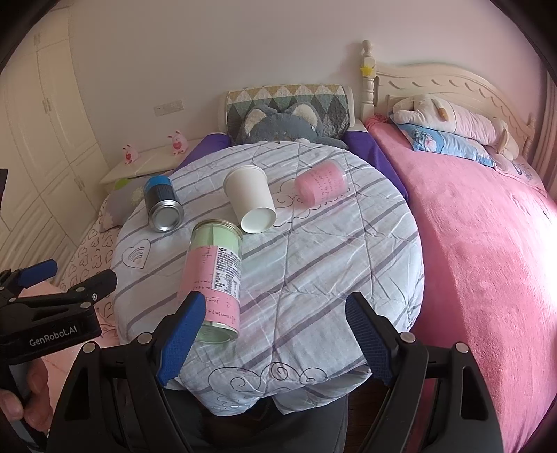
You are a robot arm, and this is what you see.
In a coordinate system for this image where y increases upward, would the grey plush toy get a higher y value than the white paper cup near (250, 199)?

yes

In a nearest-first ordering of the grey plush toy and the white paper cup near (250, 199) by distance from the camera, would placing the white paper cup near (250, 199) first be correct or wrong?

correct

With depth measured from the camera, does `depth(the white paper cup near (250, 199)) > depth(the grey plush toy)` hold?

no

